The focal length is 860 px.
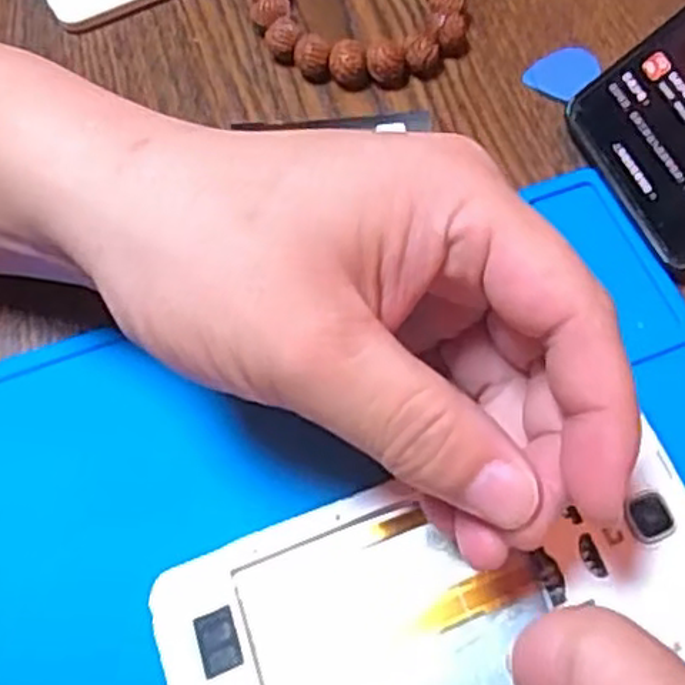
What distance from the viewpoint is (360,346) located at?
0.621 feet

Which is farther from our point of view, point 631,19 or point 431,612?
point 631,19

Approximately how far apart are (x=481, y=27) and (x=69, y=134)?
18.9 cm

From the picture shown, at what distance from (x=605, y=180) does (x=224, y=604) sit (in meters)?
0.176

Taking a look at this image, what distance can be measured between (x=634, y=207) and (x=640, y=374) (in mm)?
56

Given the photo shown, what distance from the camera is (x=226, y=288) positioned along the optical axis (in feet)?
0.610

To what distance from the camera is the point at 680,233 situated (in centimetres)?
27.0

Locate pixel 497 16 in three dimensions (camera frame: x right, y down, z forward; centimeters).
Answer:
(6.4, -13.3, 33.0)

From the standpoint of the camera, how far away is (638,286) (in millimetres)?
276

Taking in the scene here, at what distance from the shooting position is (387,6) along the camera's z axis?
338 mm

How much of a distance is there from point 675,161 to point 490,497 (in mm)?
143

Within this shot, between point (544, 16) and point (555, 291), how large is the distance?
0.626 ft

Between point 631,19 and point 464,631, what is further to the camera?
point 631,19

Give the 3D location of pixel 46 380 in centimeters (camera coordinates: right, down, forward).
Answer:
(-8.9, 0.9, 27.5)

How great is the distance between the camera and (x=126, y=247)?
19.6cm

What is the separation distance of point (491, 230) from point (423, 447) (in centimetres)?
4.8

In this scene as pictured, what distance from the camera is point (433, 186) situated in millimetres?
184

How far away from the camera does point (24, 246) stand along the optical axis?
0.761 feet

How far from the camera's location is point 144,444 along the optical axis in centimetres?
27.1

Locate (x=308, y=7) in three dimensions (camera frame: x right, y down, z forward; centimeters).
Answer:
(-1.4, -13.9, 33.9)
